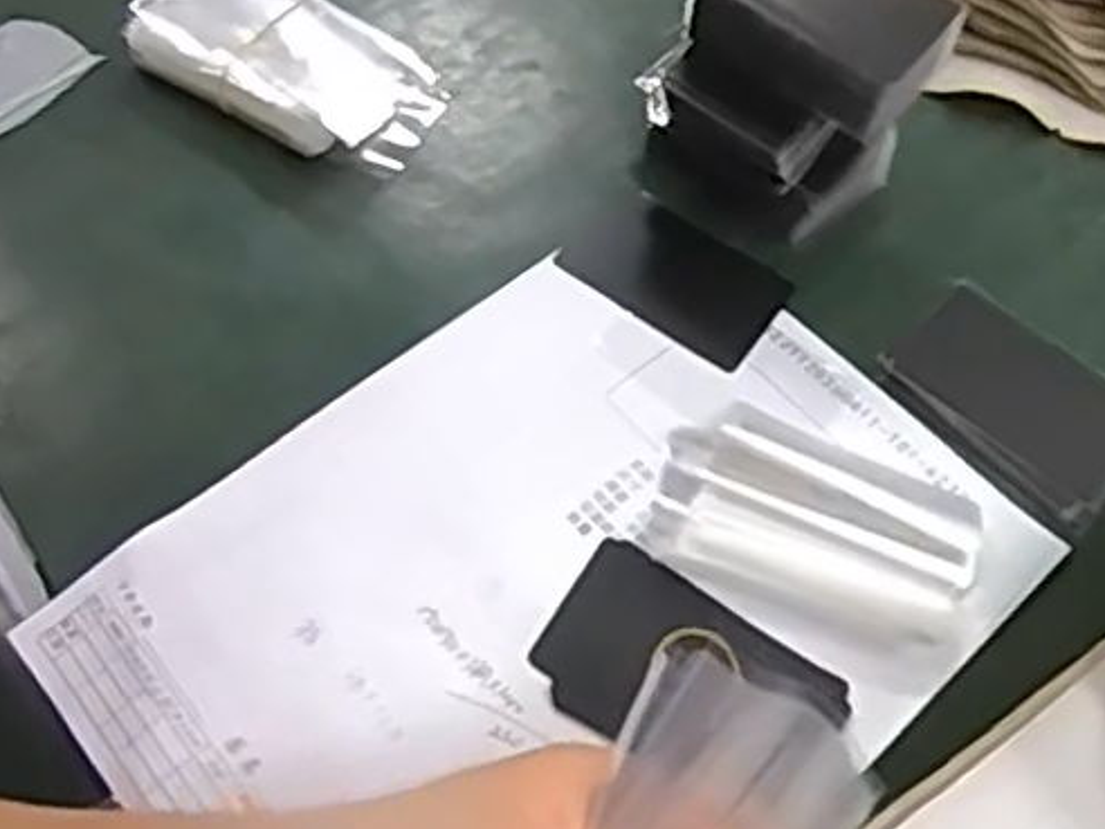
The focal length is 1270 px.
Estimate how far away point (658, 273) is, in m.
0.51
